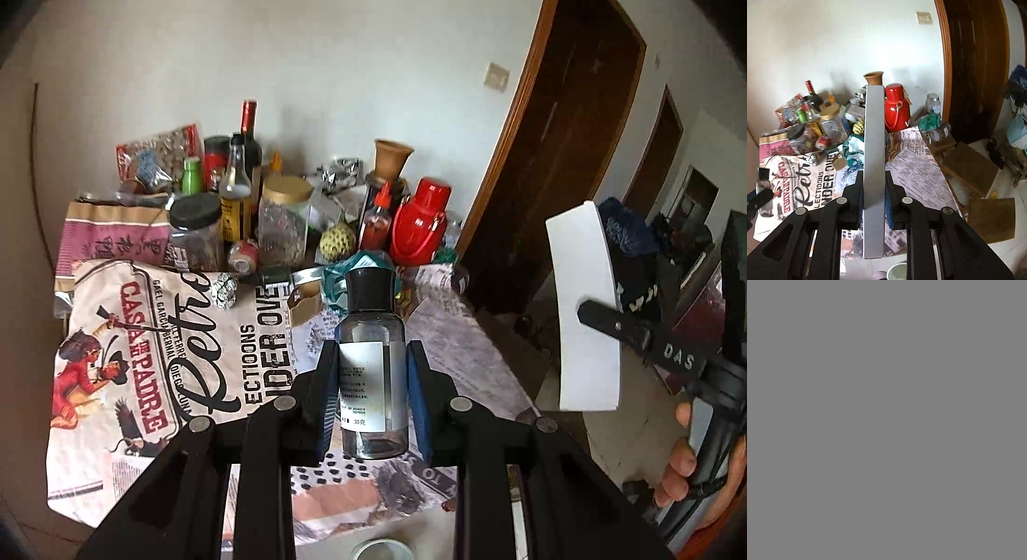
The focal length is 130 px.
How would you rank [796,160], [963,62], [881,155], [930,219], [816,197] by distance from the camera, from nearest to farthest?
[930,219] → [881,155] → [816,197] → [796,160] → [963,62]

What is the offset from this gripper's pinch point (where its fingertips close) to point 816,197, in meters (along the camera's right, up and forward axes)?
(-0.216, -0.155, 0.240)

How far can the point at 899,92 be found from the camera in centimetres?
45.1

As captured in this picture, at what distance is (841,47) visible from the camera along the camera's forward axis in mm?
552

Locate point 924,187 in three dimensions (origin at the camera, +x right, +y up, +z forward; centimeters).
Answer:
(11.1, -13.4, 35.4)

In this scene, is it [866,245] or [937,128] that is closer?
[866,245]

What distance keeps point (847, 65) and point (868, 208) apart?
2.438 feet

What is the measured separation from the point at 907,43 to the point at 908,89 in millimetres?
301

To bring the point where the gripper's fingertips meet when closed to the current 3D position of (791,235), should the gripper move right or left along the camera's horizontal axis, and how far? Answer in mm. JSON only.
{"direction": "left", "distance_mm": 29}

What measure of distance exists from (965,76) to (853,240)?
71.20 inches

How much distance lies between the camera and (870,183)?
0.284 ft

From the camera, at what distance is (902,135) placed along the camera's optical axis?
0.482 meters

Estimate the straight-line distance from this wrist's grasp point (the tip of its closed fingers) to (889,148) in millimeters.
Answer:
332

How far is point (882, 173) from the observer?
90mm

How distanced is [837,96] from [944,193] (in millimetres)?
739

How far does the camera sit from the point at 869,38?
1.808 feet

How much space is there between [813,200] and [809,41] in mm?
767

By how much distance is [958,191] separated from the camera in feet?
3.076

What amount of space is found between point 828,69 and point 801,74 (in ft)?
0.559

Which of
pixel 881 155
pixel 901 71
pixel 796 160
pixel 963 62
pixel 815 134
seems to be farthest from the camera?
pixel 963 62

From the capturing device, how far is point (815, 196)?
37.1 centimetres

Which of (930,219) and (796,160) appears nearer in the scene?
(930,219)

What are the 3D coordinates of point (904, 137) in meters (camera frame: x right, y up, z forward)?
(0.062, 0.008, 0.478)

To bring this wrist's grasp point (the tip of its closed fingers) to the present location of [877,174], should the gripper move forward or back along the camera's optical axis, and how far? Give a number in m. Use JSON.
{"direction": "back", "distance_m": 0.039}

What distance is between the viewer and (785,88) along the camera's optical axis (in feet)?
1.940

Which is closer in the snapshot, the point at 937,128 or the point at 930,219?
the point at 930,219

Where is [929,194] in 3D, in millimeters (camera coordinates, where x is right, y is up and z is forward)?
(124, -151, 337)
